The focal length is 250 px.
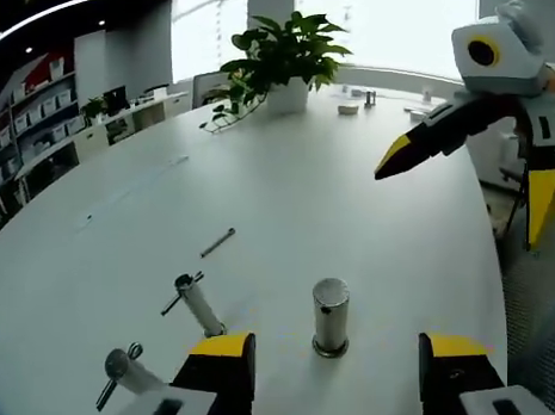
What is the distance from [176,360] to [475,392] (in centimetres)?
19.3

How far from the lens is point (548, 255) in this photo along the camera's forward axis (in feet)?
0.43

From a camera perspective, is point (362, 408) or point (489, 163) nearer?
point (362, 408)

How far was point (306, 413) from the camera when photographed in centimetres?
12.0

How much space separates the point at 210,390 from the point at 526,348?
238 mm

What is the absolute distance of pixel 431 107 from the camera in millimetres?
994

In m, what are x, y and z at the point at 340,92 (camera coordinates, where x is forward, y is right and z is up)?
(1.297, 0.329, 0.660)

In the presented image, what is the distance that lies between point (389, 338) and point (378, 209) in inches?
7.03

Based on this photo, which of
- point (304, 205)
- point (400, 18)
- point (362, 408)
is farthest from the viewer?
point (400, 18)

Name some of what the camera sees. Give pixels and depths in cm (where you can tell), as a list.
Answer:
- cotter pin (176, 298)
- potted plant (282, 54): 68.9 cm

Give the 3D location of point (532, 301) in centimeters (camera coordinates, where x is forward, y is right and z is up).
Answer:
(12.9, 22.9, -8.5)

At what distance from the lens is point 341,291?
0.12 m

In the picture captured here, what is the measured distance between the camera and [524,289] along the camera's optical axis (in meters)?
0.15

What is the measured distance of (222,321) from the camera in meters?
0.19

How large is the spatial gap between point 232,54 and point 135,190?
3136 millimetres

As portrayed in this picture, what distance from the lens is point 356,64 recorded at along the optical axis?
81.32 inches

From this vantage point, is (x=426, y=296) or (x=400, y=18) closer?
(x=426, y=296)

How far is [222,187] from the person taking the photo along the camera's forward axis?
1.276 feet
